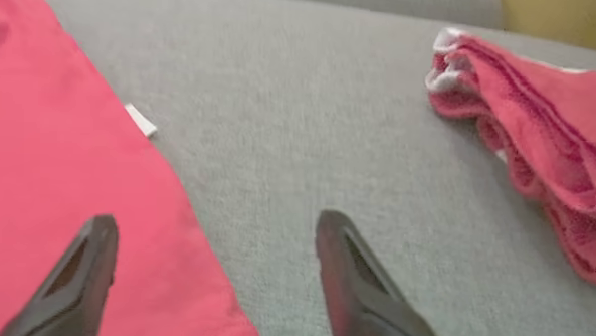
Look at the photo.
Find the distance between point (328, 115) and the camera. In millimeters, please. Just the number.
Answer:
269
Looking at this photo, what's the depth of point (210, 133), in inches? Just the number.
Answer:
9.3
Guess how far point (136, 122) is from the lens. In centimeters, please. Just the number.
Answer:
21.4
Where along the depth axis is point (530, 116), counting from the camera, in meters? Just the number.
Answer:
0.237
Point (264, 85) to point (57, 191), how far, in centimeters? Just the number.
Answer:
13.6
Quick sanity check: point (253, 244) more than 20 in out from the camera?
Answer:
No.
